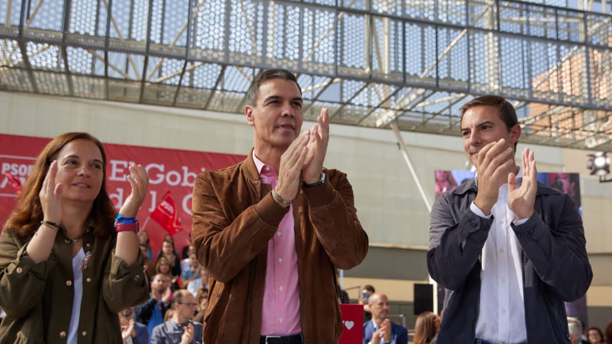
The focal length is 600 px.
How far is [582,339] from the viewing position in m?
8.09

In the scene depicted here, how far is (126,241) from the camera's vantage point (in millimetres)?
2507

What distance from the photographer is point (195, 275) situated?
882cm

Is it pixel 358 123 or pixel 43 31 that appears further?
pixel 358 123

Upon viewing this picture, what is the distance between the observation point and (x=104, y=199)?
9.11ft

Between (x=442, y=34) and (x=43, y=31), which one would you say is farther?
(x=442, y=34)

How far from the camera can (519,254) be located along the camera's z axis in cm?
250

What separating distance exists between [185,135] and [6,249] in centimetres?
1057

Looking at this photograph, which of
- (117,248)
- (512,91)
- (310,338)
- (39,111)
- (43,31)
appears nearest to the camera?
(310,338)

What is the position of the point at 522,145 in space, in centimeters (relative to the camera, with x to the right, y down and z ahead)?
(522, -63, 1456)

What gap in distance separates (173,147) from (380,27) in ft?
17.5

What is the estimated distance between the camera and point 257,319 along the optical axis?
210 centimetres

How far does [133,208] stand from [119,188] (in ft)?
25.5

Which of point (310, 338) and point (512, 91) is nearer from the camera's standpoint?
point (310, 338)

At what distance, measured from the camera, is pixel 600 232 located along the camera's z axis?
17783mm

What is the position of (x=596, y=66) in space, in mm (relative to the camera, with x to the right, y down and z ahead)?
(4806, -1742, 10039)

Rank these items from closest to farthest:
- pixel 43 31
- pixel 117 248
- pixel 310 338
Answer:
pixel 310 338 < pixel 117 248 < pixel 43 31

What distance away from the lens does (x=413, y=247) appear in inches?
586

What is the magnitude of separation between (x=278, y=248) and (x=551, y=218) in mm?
1176

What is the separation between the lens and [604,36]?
10304 millimetres

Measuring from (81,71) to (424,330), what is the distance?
601 cm

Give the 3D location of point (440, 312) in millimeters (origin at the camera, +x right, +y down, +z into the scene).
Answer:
(2217, 2314, 9927)

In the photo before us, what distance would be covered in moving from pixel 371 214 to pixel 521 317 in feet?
40.7
